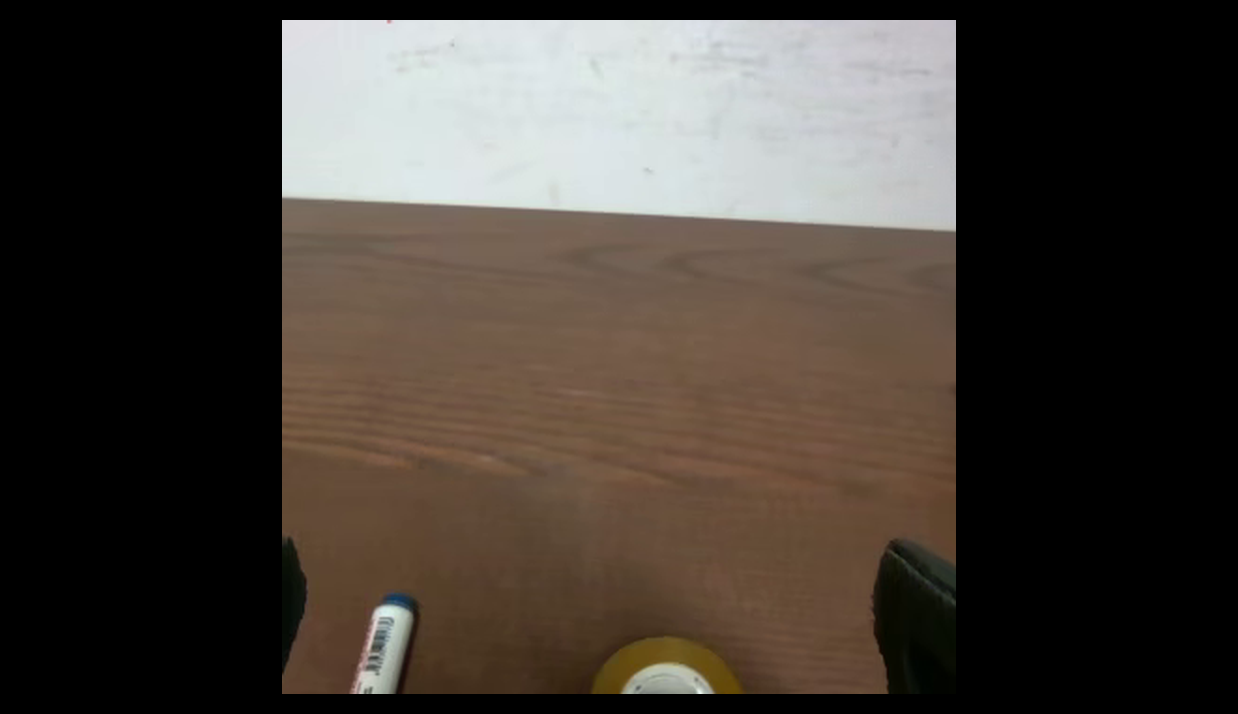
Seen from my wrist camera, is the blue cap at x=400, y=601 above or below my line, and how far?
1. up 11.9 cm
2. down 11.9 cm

2

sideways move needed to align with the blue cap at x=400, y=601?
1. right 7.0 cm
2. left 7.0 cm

2

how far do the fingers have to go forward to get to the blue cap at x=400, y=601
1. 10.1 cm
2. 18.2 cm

1

